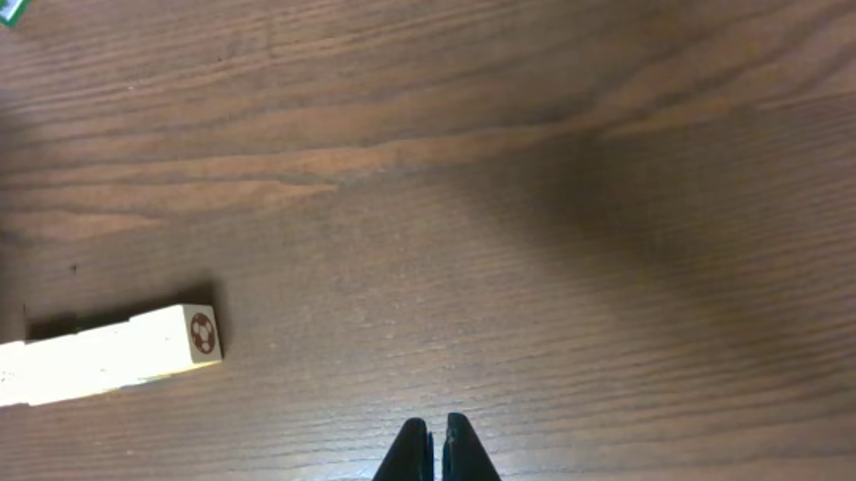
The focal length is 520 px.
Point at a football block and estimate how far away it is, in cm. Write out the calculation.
Position in the image: (105, 359)
Edges: (89, 331), (102, 392)
Apparent size = sqrt((102 - 89)^2 + (392 - 331)^2) = 62 px
True size ≈ 3.1 cm
Depth = focal length * true size / apparent size = 520 * 3.1 / 62 = 26.0 cm
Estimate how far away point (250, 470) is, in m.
0.27
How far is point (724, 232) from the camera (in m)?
0.25
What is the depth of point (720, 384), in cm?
24.0
